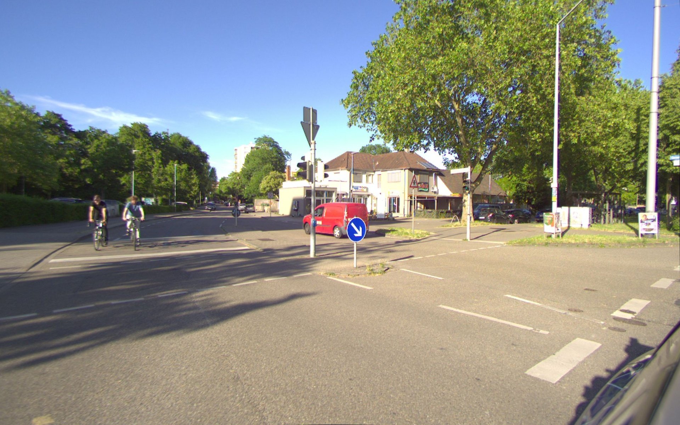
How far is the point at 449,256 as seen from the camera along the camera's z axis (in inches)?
425

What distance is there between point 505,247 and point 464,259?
3.96 m

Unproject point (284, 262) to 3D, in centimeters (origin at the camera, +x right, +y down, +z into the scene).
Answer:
(-138, 141, 955)

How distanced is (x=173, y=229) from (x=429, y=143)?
21.8 metres

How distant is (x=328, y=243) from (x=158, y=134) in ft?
227

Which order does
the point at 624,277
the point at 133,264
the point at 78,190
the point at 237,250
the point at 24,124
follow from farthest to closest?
the point at 78,190 > the point at 24,124 > the point at 237,250 > the point at 133,264 > the point at 624,277

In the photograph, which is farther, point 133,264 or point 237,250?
point 237,250

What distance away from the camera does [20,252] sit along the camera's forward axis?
10275 millimetres

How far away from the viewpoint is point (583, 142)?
2341 cm

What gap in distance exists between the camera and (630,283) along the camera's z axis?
697 centimetres

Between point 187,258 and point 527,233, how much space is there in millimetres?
16910

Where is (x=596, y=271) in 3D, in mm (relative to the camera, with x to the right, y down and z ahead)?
(6118, 1428, 8244)

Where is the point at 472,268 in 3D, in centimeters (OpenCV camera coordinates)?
(339, 142, 869)

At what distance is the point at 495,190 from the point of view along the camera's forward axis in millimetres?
57167

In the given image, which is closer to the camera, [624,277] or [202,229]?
[624,277]

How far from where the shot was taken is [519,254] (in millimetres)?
11549

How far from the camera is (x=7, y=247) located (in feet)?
36.0

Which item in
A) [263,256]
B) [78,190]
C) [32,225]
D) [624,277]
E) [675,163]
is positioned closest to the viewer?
[624,277]

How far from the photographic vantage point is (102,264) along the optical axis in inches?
352

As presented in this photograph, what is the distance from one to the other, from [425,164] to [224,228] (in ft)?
116

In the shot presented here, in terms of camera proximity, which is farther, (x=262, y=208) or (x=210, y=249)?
(x=262, y=208)

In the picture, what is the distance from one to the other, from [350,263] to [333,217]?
8678 millimetres

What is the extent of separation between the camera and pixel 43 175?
4183 centimetres
